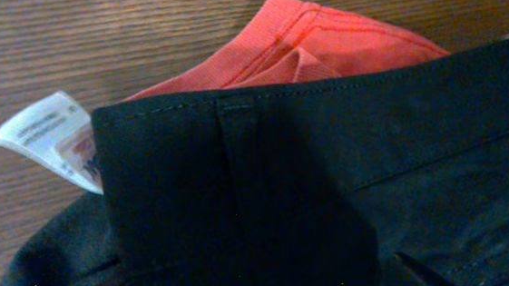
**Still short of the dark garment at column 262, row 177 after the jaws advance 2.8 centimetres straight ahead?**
No.

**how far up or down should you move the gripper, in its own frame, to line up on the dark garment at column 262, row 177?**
Up 2.5 centimetres.

